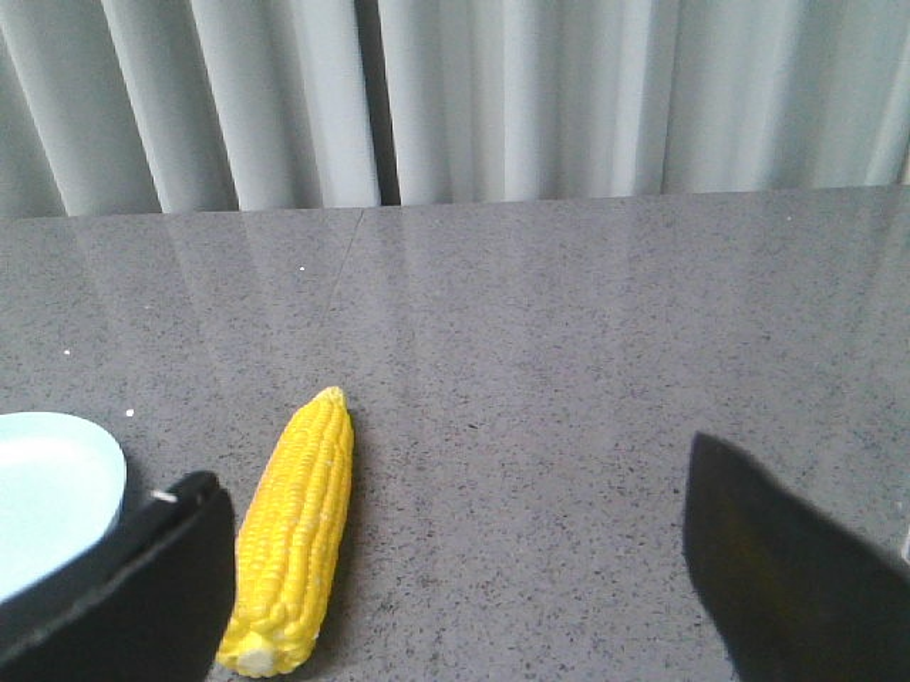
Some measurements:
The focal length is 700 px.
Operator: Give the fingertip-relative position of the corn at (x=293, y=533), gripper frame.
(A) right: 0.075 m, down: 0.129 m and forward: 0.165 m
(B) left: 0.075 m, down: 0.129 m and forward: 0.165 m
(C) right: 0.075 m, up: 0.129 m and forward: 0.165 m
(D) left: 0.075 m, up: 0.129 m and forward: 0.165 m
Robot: B
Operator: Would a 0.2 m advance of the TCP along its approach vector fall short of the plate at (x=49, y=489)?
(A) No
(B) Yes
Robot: B
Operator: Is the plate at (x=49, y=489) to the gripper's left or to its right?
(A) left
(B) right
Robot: A
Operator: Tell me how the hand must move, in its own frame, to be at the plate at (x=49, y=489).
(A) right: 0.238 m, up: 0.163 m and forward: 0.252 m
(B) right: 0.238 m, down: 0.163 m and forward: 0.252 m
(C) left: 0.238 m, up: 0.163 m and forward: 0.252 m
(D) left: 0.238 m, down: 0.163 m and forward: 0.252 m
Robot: D
